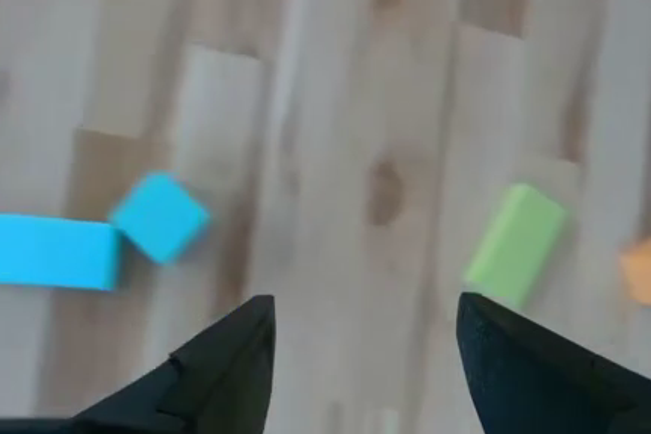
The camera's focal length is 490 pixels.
Should a planner that only sees the left half of the picture be able to grasp the green block located at (515,242)?
No.
If I pad the canvas so the green block located at (515,242) ends up centred, which side needs no padding, right or left?
Left.
Which side of the teal bar would I tap, right or left as seen in the image, to move it farther from the teal cube located at (163,217)?
Right.
If the arms must not cross, with one working from the image's left and the other from its right, which object goes to the left arm, the teal bar or the teal cube located at (163,217)?
The teal bar.
